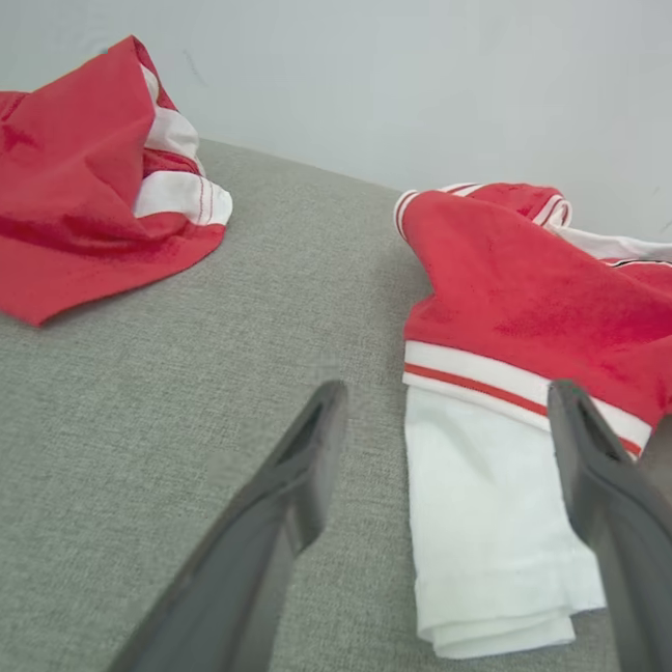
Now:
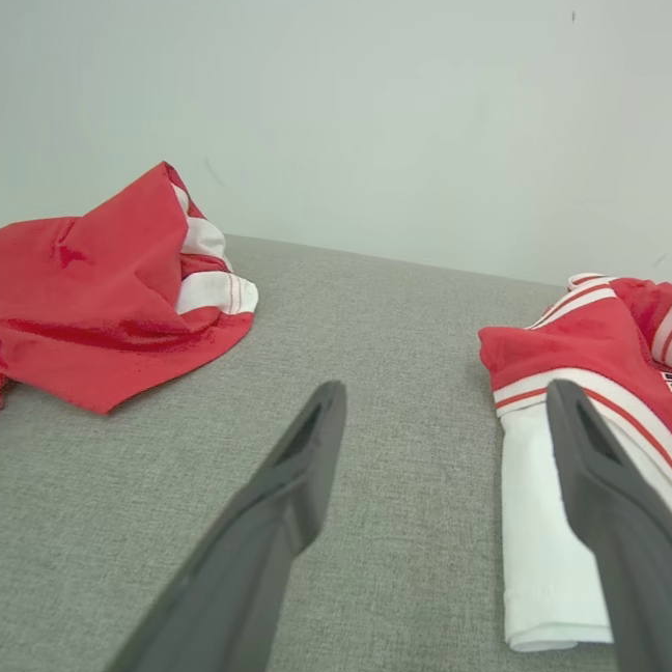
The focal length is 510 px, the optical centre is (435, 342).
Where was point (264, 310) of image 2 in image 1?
[239, 225]
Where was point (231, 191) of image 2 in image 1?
[214, 93]
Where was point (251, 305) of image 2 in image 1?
[223, 217]
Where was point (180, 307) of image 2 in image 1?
[139, 209]
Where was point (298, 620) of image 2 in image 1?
hidden
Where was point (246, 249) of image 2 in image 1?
[222, 155]
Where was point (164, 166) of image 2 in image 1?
[132, 41]
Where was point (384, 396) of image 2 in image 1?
[370, 336]
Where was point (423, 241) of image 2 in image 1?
[422, 173]
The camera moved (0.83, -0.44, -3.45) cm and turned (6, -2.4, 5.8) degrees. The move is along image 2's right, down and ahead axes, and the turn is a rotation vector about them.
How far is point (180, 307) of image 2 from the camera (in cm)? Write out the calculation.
Match in image 1: (139, 209)
Lens distortion: small
With the camera's turn undone = (139, 209) rotated by (-6, 2.4, -5.8) degrees = (163, 295)
Shift in x = 163 − 180 = -17 px
Pixels from centre = 163 − 435 = -272 px
Depth = (focal length × move right − pixels from centre × move ahead) / shift = (510 × 0.83 − (-272) × (-3.45)) / (-17) = (423.3 − 938.4) / (-17) = -515.1 / (-17) = 30.3 cm
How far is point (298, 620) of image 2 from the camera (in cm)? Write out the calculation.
Match in image 1: hidden, so can't triangulate
Depth by eye ≈ 17.7 cm
